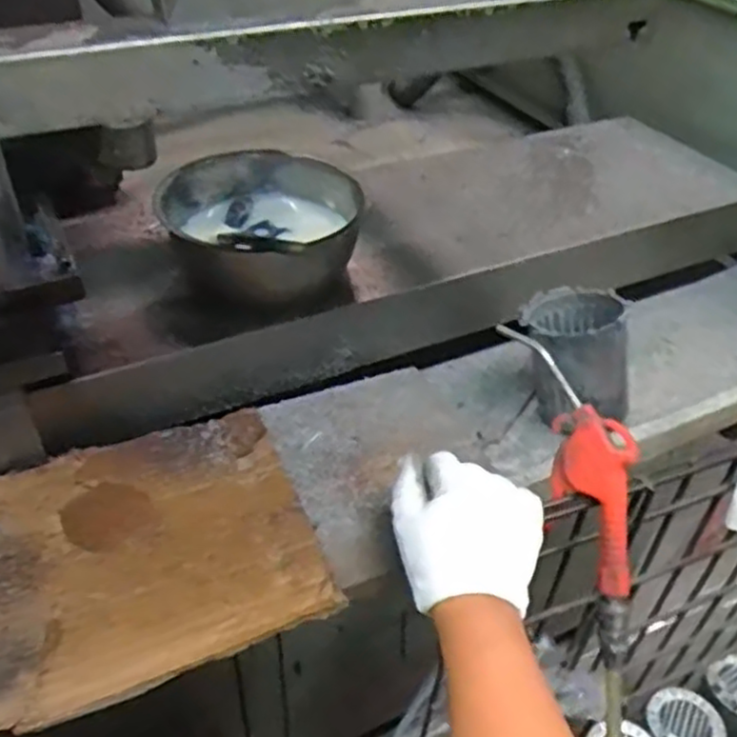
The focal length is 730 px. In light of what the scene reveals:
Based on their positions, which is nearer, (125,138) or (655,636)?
(125,138)

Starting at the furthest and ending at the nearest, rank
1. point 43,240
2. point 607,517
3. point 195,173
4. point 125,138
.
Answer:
1. point 195,173
2. point 43,240
3. point 607,517
4. point 125,138

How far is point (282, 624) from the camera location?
475 millimetres

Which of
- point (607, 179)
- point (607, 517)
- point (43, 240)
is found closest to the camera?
point (607, 517)

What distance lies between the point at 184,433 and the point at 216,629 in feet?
0.62

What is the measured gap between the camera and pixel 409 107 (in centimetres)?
144.4

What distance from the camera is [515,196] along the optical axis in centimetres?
87.5

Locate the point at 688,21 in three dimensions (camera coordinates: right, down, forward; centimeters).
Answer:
(42.3, -45.8, 96.5)

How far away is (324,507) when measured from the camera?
56.2 cm

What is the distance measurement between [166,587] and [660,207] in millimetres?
673

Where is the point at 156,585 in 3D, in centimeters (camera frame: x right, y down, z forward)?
(-14.3, 14.7, 49.6)

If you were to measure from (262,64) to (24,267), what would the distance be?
10.88 inches

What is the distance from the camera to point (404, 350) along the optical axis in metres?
0.76

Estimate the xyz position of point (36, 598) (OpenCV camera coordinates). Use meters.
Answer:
(-0.221, 0.153, 0.488)

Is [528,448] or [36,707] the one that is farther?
[528,448]

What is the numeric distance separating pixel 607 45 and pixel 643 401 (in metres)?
0.38

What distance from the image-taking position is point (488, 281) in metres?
0.76

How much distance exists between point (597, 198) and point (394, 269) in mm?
293

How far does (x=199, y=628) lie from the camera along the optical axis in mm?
471

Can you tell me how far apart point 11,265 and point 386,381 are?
0.33 meters

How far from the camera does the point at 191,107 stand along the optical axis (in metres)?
0.44

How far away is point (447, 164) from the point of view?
0.95m

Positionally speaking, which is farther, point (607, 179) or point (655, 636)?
point (607, 179)
